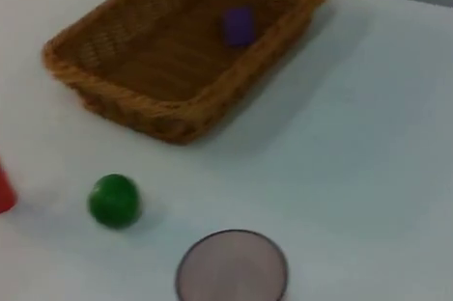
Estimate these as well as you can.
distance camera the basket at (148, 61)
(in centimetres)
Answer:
66.4 cm
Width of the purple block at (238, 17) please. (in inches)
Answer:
1.3 in
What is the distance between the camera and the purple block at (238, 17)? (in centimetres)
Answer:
66.6 cm
